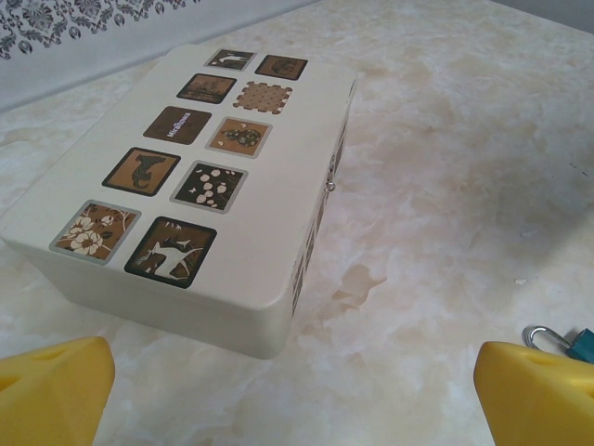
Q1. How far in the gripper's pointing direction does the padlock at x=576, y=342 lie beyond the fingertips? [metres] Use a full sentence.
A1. To be level with the padlock at x=576, y=342, the gripper must still advance 0.116 metres.

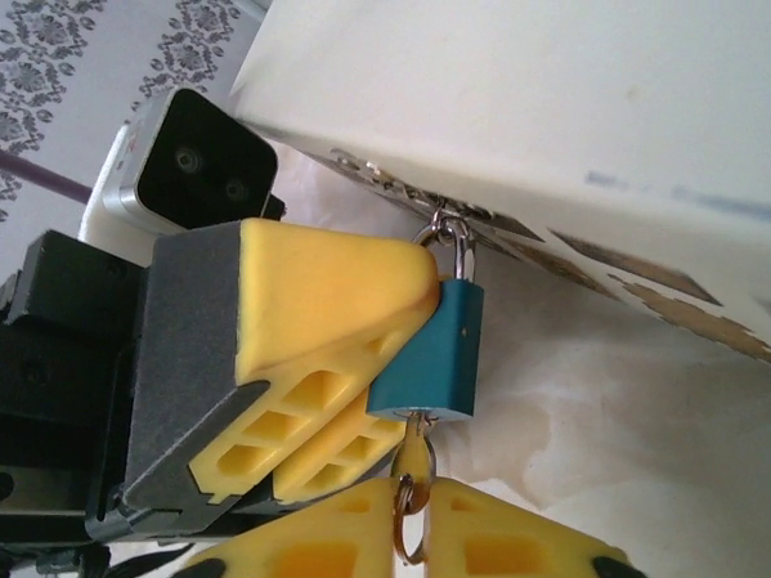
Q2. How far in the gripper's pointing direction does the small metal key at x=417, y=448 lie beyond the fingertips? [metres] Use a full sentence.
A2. To be level with the small metal key at x=417, y=448, the gripper must still advance 0.009 metres.

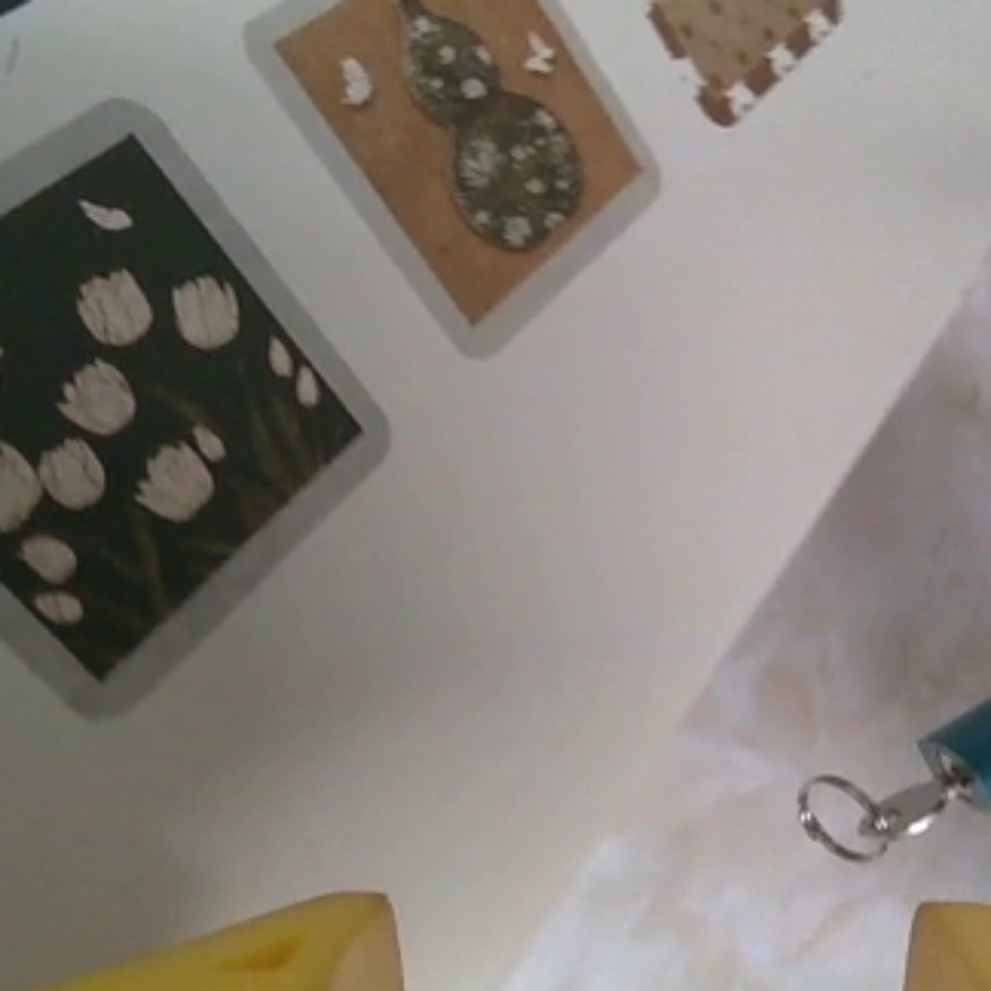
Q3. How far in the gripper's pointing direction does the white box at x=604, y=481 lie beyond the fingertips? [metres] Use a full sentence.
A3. To be level with the white box at x=604, y=481, the gripper must still advance 0.055 metres.

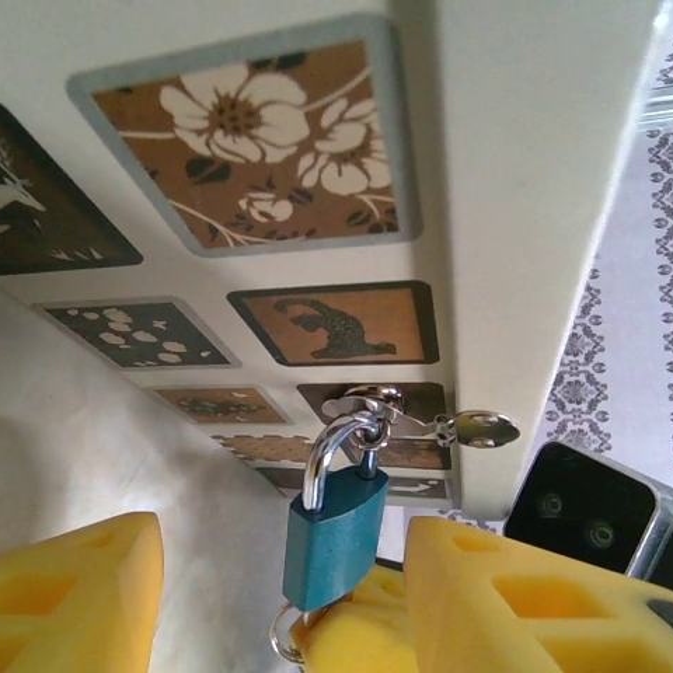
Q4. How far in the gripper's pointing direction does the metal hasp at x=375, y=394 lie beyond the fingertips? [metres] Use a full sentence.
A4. To be level with the metal hasp at x=375, y=394, the gripper must still advance 0.027 metres.

